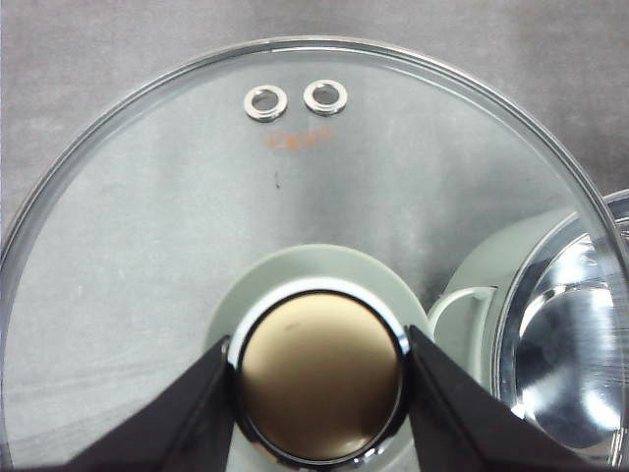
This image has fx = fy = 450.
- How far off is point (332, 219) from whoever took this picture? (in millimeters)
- 421 mm.
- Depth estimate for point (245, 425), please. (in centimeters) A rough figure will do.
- 10 cm.
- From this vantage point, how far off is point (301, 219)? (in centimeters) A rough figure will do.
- 42 cm.
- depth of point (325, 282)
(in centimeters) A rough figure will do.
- 11 cm.
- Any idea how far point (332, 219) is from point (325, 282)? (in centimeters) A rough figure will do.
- 31 cm.
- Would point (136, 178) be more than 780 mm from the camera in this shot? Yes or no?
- No.
